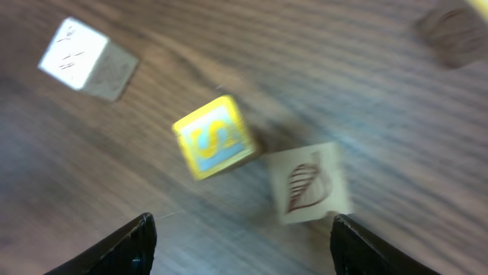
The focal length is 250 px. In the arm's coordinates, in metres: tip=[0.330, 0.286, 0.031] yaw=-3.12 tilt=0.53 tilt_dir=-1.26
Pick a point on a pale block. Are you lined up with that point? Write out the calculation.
Pale block: at (309, 186)
Where the gripper would land: (254, 206)
Offset right in the image ≈ 0.027 m
Offset up in the image ≈ 0.014 m
Image right, in the arm's axes = (cos(yaw), sin(yaw)) = (cos(-3.12), sin(-3.12)) = (-1.000, -0.022)
Image up, in the arm's axes = (-sin(yaw), cos(yaw)) = (0.022, -1.000)
Move = offset right × image right + offset up × image up = 0.027 × (-1.000, -0.022) + 0.014 × (0.022, -1.000) = (-0.027, -0.015) m
New position = tip + move = (0.330, 0.286) + (-0.027, -0.015) = (0.303, 0.271) m
Length of the move = √((-0.027)² + (-0.015)²) = 0.031 m
Lined up (within 0.02 m)? 0.031 ≥ 0.02, so no
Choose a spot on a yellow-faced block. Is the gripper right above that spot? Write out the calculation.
Yellow-faced block: at (217, 144)
Where the gripper would land: (254, 206)
Offset right in the image ≈ -0.012 m
Offset up in the image ≈ 0.032 m
Image right, in the arm's axes = (cos(yaw), sin(yaw)) = (cos(-3.12), sin(-3.12)) = (-1.000, -0.022)
Image up, in the arm's axes = (-sin(yaw), cos(yaw)) = (0.022, -1.000)
Move = offset right × image right + offset up × image up = -0.012 × (-1.000, -0.022) + 0.032 × (0.022, -1.000) = (0.013, -0.032) m
New position = tip + move = (0.330, 0.286) + (0.013, -0.032) = (0.343, 0.254) m
Length of the move = √(0.013² + (-0.032)²) = 0.035 m
Lined up (within 0.02 m)? 0.035 ≥ 0.02, so no
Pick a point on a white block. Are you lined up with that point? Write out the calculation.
White block: at (84, 60)
Where the gripper would land: (254, 206)
Offset right in the image ≈ -0.084 m
Offset up in the image ≈ 0.076 m
Image right, in the arm's axes = (cos(yaw), sin(yaw)) = (cos(-3.12), sin(-3.12)) = (-1.000, -0.022)
Image up, in the arm's axes = (-sin(yaw), cos(yaw)) = (0.022, -1.000)
Move = offset right × image right + offset up × image up = -0.084 × (-1.000, -0.022) + 0.076 × (0.022, -1.000) = (0.086, -0.074) m
New position = tip + move = (0.330, 0.286) + (0.086, -0.074) = (0.416, 0.212) m
Length of the move = √(0.086² + (-0.074)²) = 0.113 m
Lined up (within 0.02 m)? 0.113 ≥ 0.02, so no
